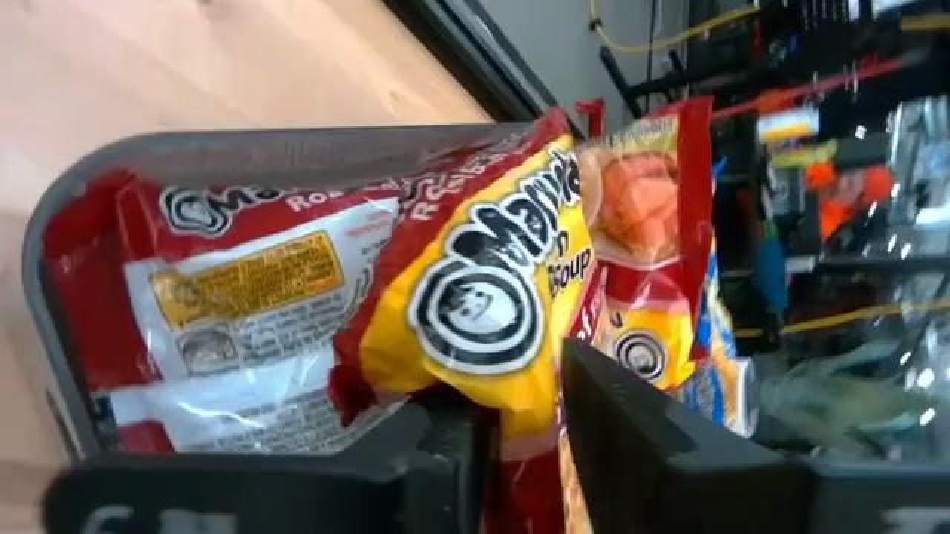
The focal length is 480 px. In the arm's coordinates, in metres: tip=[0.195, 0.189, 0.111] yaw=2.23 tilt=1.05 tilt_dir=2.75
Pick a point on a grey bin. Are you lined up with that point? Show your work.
Grey bin: at (39, 245)
Spot straight below the gripper: (242, 343)
Offset right in the image ≈ -0.071 m
Offset up in the image ≈ 0.021 m
Image right, in the arm's axes = (cos(yaw), sin(yaw)) = (cos(2.23), sin(2.23)) = (-0.612, 0.790)
Image up, in the arm's axes = (-sin(yaw), cos(yaw)) = (-0.790, -0.612)
Move = offset right × image right + offset up × image up = -0.071 × (-0.612, 0.790) + 0.021 × (-0.790, -0.612) = (0.027, -0.069) m
Goal = tip + move = (0.195, 0.189) + (0.027, -0.069) = (0.222, 0.120) m
Distance to move = √(0.027² + (-0.069)²) = 0.074 m
Lined up (within 0.02 m)? 0.074 ≥ 0.02, so no
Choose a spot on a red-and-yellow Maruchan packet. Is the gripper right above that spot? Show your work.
Red-and-yellow Maruchan packet: at (475, 297)
Spot straight below the gripper: (242, 343)
Offset right in the image ≈ -0.029 m (as if seen from straight overhead; perspective puts the point's pixel right of the landing spot)
Offset up in the image ≈ 0.011 m
Image right, in the arm's axes = (cos(yaw), sin(yaw)) = (cos(2.23), sin(2.23)) = (-0.612, 0.790)
Image up, in the arm's axes = (-sin(yaw), cos(yaw)) = (-0.790, -0.612)
Move = offset right × image right + offset up × image up = -0.029 × (-0.612, 0.790) + 0.011 × (-0.790, -0.612) = (0.009, -0.030) m
Goal = tip + move = (0.195, 0.189) + (0.009, -0.030) = (0.204, 0.159) m
Distance to move = √(0.009² + (-0.030)²) = 0.031 m
Lined up (within 0.02 m)? 0.031 ≥ 0.02, so no
